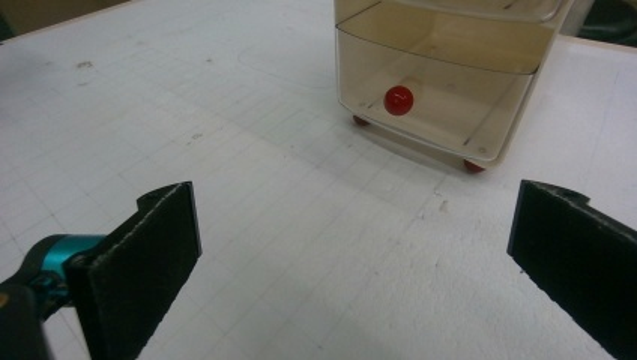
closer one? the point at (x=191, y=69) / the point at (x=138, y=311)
The point at (x=138, y=311)
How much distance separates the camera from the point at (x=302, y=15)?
45.5 centimeters
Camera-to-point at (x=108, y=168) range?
24.7 centimeters
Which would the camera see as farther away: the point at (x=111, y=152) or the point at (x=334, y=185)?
The point at (x=111, y=152)
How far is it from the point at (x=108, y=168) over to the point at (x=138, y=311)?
22.2 centimeters
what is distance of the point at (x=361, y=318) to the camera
15.5 centimeters
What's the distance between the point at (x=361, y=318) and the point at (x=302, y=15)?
42.3 centimeters
